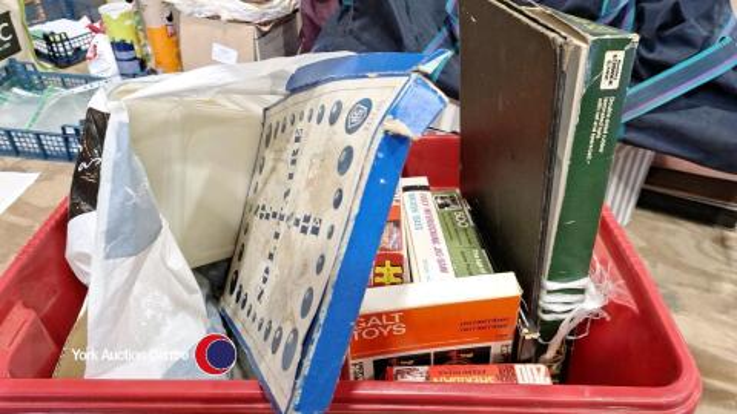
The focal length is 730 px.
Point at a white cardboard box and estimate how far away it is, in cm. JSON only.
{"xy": [235, 40], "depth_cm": 180.1}
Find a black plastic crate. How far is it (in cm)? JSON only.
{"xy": [62, 48], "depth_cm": 212.6}
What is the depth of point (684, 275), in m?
1.347
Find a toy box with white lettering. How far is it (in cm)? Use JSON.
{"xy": [435, 324], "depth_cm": 76.7}
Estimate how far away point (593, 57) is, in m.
0.644
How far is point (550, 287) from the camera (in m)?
0.778
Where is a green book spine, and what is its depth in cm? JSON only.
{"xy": [590, 154], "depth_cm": 70.1}
